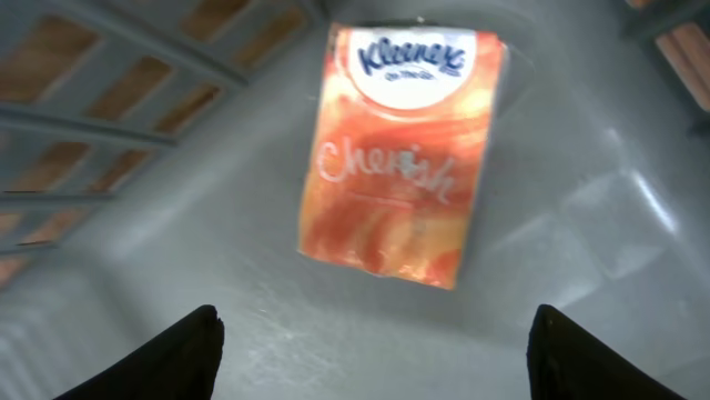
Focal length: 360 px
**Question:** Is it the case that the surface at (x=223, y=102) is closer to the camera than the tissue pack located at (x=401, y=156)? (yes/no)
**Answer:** no

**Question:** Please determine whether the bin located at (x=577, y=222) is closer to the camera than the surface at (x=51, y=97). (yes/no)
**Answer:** no

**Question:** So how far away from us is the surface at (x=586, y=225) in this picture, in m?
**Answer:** 0.126

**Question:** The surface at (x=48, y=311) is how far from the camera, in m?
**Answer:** 0.173

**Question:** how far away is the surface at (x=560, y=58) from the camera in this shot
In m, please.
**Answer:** 0.117

